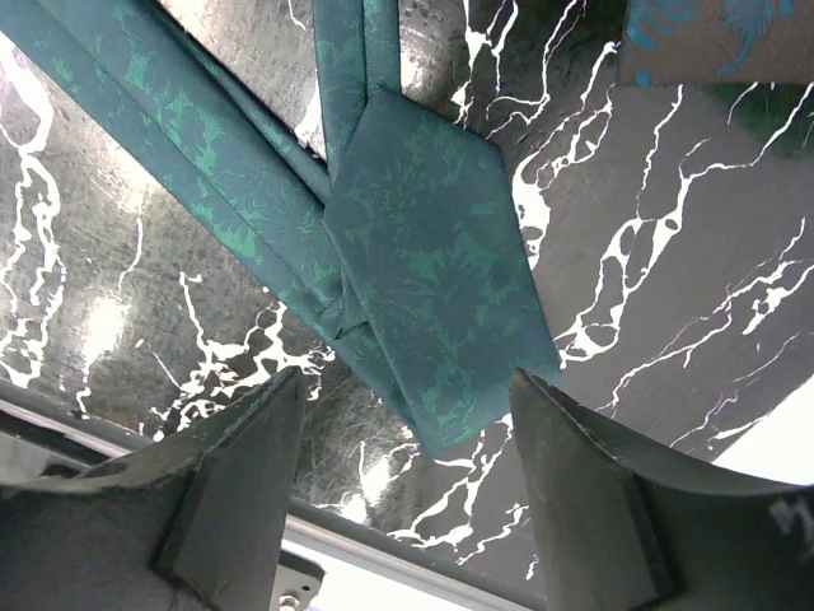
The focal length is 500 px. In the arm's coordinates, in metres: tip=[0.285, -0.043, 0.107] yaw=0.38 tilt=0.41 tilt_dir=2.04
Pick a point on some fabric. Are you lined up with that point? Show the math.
Fabric: at (391, 247)
Where the gripper would land: (414, 278)
Error right in the image: about -0.010 m
Error up in the image: about 0.014 m
Image right, in the arm's axes = (cos(yaw), sin(yaw)) = (cos(0.38), sin(0.38)) = (0.929, 0.371)
Image up, in the arm's axes = (-sin(yaw), cos(yaw)) = (-0.371, 0.929)
Move = error right * image right + error up * image up = -0.010 * (0.929, 0.371) + 0.014 * (-0.371, 0.929) = (-0.014, 0.009) m
New position = tip + move = (0.285, -0.043) + (-0.014, 0.009) = (0.271, -0.034) m
Distance to move = sqrt((-0.014)^2 + 0.009^2) = 0.017 m
Lined up (within 0.02 m)? 0.017 < 0.02, so yes
